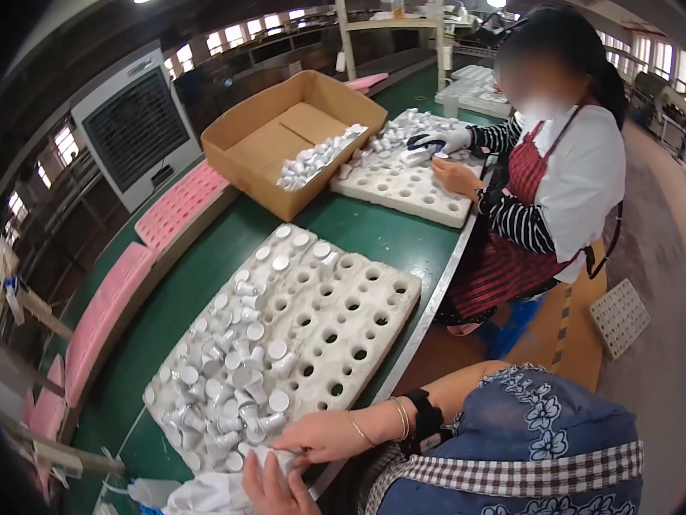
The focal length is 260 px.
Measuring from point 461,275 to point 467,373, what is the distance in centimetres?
39.1

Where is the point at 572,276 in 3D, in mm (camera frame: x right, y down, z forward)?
(622, 53, 512)

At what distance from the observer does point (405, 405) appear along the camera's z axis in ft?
0.95

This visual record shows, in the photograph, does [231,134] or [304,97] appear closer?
[231,134]

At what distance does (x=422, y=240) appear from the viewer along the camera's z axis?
1.837 feet

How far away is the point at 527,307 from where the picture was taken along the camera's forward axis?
2.276 ft

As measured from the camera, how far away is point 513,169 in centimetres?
53.2

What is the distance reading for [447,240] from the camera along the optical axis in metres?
0.55

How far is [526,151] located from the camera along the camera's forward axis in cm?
49.3

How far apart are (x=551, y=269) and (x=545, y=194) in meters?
0.23

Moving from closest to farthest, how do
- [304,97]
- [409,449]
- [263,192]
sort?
[409,449] → [263,192] → [304,97]

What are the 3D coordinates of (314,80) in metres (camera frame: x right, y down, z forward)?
(-0.112, -0.624, 0.774)

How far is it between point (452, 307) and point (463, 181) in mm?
320

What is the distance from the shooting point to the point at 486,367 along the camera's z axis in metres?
0.31

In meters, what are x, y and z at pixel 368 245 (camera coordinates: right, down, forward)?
(0.056, -0.026, 0.576)

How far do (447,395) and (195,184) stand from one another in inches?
39.49

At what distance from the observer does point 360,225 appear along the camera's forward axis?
62.4 centimetres

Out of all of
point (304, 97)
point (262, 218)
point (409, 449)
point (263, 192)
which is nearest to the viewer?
point (409, 449)

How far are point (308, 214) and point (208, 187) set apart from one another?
0.43 meters

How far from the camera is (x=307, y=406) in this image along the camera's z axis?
358 millimetres

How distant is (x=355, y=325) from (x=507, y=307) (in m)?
0.64

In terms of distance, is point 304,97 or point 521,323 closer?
point 521,323

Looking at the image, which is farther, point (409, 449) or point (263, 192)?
point (263, 192)
